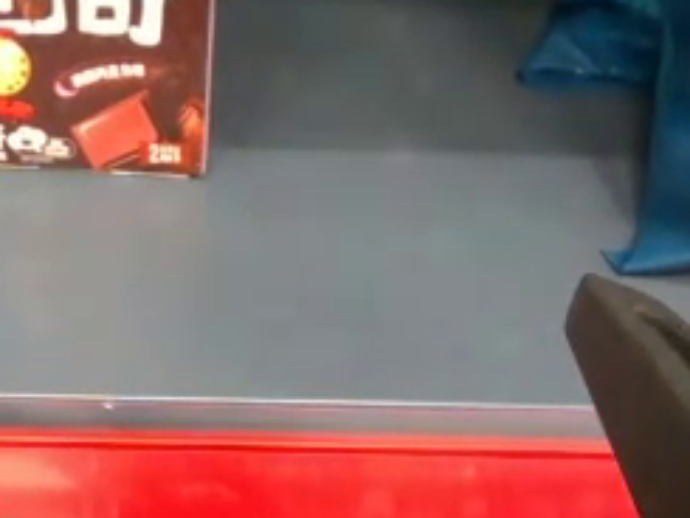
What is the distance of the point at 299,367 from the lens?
0.250m

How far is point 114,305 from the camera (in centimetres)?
26.2

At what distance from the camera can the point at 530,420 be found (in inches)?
9.76

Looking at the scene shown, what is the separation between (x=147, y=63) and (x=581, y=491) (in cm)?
18.7

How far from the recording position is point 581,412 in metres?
0.251

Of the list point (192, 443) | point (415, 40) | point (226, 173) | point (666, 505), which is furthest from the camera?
point (415, 40)

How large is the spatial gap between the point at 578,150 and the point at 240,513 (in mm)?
215

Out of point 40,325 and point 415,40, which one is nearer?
point 40,325

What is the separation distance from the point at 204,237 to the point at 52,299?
5.7cm

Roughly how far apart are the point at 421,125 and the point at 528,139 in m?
0.041

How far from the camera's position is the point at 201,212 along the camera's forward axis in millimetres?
311

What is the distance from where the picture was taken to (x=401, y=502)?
23.4 cm

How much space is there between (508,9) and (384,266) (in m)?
0.249

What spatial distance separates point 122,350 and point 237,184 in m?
0.099

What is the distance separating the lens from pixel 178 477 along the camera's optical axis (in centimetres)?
22.2

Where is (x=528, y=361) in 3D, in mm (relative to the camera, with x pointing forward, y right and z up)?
(265, 49, -29)

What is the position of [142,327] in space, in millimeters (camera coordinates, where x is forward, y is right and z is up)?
(255, -57, -19)

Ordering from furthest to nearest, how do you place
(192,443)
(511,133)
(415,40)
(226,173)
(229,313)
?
(415,40) > (511,133) > (226,173) > (229,313) > (192,443)

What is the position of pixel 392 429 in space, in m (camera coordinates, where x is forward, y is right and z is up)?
(0.241, 0.012, -0.044)

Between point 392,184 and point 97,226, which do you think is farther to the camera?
point 392,184

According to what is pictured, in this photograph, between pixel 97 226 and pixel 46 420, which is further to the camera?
pixel 97 226

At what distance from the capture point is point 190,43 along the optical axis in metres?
0.306

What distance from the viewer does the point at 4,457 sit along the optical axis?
21.3 cm
